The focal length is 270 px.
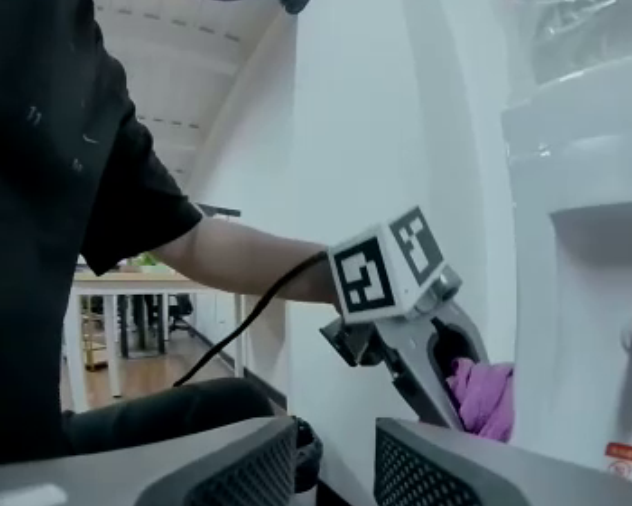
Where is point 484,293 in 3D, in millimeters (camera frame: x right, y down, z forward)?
(398, 89, 568)

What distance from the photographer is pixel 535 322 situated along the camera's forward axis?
0.154 m

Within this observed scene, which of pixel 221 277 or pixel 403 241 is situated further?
pixel 221 277

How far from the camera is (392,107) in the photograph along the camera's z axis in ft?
1.810

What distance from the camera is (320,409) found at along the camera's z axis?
0.706 m

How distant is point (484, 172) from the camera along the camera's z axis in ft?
1.945

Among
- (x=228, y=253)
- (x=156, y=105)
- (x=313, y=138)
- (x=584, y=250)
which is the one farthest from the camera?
(x=156, y=105)

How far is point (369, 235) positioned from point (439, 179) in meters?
0.370

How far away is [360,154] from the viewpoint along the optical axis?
63.3 centimetres

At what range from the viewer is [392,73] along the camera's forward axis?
1.821 ft

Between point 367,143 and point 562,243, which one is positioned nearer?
point 562,243

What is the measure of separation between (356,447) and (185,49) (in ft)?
9.907

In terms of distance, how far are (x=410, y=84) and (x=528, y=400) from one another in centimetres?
58.8

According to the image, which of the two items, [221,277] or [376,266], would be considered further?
[221,277]

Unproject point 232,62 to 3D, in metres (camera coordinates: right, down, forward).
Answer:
(-0.804, -1.802, 2.315)

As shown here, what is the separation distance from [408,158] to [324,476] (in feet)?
2.917

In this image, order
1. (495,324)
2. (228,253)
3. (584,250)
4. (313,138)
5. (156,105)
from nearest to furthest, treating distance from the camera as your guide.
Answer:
(584,250)
(228,253)
(495,324)
(313,138)
(156,105)

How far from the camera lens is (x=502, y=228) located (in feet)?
1.794

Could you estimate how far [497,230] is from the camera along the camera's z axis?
55.8cm

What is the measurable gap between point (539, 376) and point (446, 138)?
524 mm

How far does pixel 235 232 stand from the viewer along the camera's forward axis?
32.2 cm

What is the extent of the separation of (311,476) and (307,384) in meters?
0.269

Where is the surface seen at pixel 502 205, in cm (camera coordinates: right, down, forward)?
(42.8, -12.1, 55.0)
